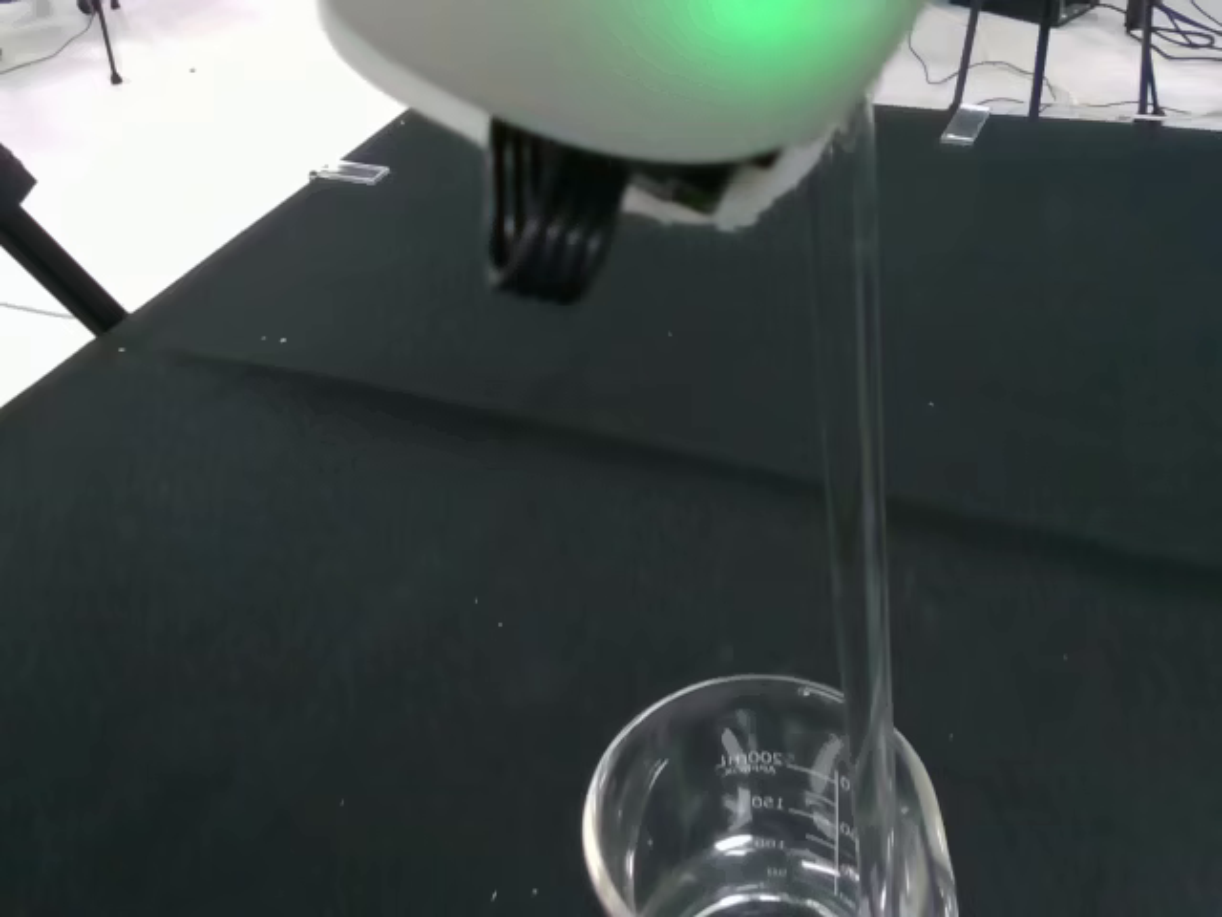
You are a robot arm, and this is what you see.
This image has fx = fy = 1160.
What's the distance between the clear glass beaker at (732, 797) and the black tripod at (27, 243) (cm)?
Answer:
46.9 cm
